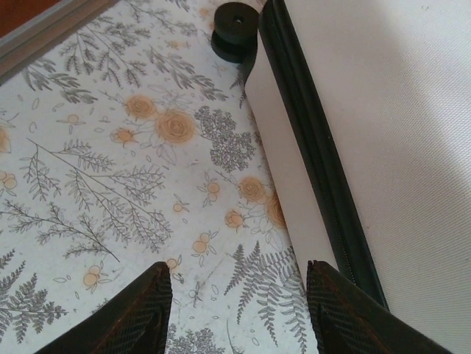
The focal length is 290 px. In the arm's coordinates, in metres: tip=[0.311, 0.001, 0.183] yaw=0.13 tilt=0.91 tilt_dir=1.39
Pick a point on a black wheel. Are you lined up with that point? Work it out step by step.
Black wheel: at (235, 29)
Going straight down, the gripper lands at: (167, 286)
Gap right in the image ≈ 0.047 m
Gap up in the image ≈ 0.273 m
Image right, in the arm's axes = (cos(yaw), sin(yaw)) = (cos(0.13), sin(0.13)) = (0.992, 0.130)
Image up, in the arm's axes = (-sin(yaw), cos(yaw)) = (-0.130, 0.992)
Move = gap right × image right + gap up × image up = 0.047 × (0.992, 0.130) + 0.273 × (-0.130, 0.992) = (0.011, 0.277) m
Goal = tip + move = (0.311, 0.001) + (0.011, 0.277) = (0.322, 0.278) m
Distance to move = √(0.011² + 0.277²) = 0.277 m
Lined up (within 0.02 m)? 0.277 ≥ 0.02, so no
